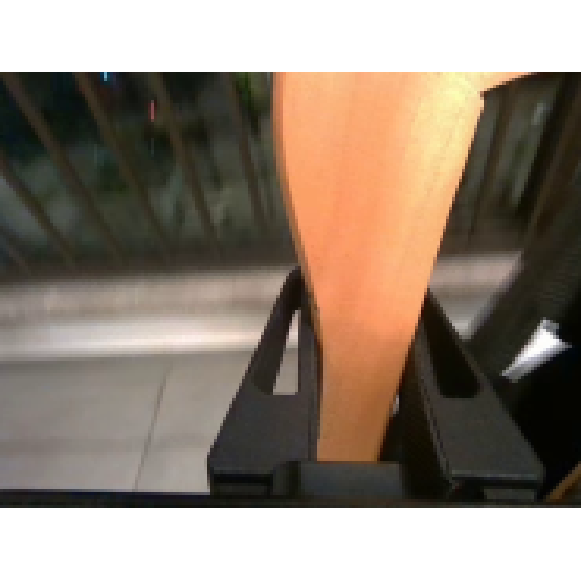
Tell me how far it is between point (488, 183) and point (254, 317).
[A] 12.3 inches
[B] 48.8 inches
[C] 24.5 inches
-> [C] 24.5 inches
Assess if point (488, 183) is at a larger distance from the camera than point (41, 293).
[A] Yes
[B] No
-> [B] No
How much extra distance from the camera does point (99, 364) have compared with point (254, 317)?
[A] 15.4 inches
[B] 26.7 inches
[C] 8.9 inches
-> [C] 8.9 inches
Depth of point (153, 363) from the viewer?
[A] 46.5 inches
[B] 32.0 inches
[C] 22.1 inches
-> [A] 46.5 inches
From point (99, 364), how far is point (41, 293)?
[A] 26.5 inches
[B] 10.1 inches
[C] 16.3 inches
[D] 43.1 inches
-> [B] 10.1 inches
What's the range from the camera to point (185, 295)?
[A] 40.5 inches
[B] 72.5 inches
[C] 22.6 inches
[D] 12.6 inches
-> [A] 40.5 inches
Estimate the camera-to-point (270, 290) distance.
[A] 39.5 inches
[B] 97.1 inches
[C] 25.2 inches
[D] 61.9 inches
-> [A] 39.5 inches
